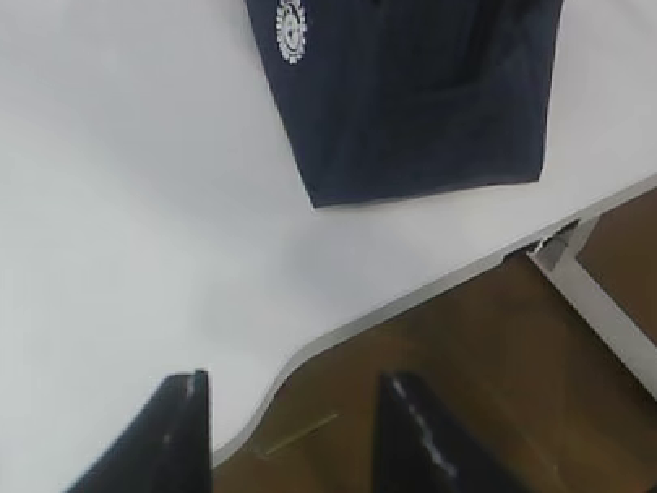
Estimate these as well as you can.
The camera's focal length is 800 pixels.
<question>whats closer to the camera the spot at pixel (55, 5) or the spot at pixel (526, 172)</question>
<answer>spot at pixel (526, 172)</answer>
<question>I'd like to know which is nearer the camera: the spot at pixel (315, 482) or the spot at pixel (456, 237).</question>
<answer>spot at pixel (456, 237)</answer>
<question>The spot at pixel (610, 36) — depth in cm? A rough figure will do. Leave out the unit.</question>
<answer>48</answer>
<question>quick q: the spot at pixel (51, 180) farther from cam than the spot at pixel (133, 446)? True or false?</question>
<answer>true</answer>
